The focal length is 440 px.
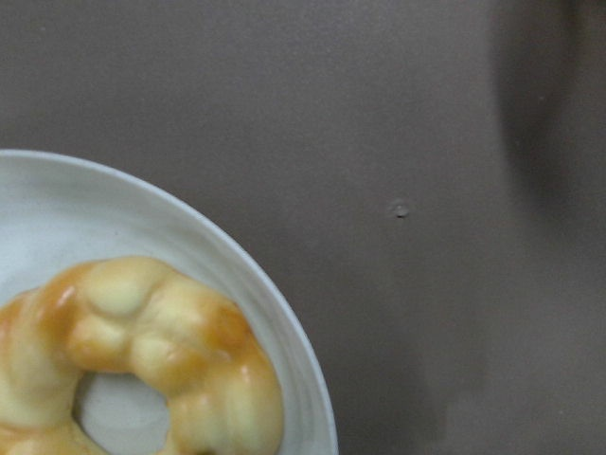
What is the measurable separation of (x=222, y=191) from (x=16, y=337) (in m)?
0.079

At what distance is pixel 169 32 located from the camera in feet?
0.498

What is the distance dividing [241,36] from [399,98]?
59mm

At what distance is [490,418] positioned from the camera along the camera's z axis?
0.537 ft

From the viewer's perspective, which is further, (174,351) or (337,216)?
(337,216)

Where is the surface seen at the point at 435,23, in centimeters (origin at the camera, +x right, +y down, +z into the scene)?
(4.5, -7.0, 15.0)

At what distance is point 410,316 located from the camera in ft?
0.526

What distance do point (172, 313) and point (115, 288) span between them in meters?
0.019

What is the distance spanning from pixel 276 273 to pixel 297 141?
48 mm

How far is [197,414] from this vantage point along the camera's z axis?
0.136 metres

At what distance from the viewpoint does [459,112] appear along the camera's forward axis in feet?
0.503

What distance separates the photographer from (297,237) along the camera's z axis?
0.519ft

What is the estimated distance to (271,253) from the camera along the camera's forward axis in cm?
15.9

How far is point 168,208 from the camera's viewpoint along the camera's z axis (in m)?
0.144

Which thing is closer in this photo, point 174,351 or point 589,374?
point 174,351

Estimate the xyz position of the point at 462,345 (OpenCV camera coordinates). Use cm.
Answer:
(5.8, 4.4, 16.1)

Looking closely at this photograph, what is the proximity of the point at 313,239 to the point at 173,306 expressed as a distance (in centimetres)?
5.3

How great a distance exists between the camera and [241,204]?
0.516 feet

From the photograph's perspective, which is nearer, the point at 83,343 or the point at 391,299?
the point at 83,343

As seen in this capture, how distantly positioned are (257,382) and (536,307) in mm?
104

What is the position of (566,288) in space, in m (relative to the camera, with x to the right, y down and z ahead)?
(0.095, 0.023, 0.159)
